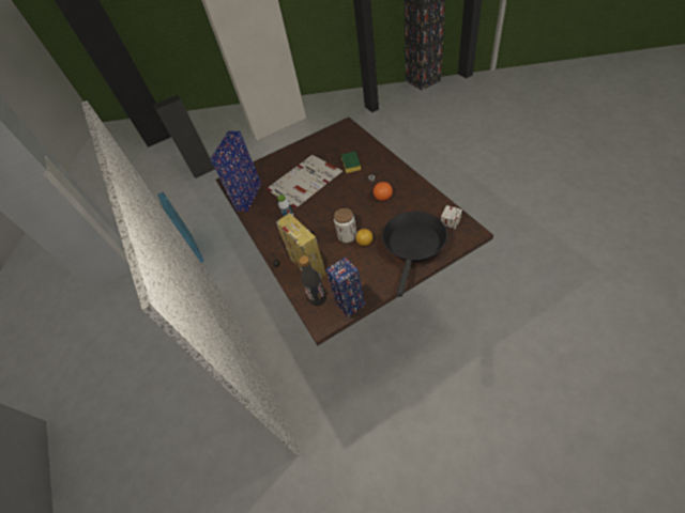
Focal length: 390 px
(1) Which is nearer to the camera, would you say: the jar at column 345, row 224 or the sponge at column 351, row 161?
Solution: The jar.
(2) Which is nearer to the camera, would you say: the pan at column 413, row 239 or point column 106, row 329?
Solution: The pan at column 413, row 239.
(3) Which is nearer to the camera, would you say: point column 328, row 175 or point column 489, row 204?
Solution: Point column 328, row 175.
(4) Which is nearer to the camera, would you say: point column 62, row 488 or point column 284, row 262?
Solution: Point column 284, row 262.
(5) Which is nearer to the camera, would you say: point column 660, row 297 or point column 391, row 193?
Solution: Point column 391, row 193.
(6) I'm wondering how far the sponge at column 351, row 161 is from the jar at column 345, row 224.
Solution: Approx. 47 cm.
